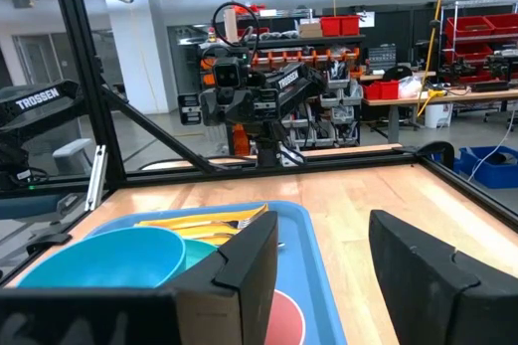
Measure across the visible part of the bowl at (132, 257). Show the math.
True span ~ 13.6 cm
Edge pixels: (50, 257), (184, 257)
Span in pixels = 184 - 50 = 134 px
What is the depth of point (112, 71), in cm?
496.9
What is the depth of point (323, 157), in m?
0.813
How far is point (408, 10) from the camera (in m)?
4.571
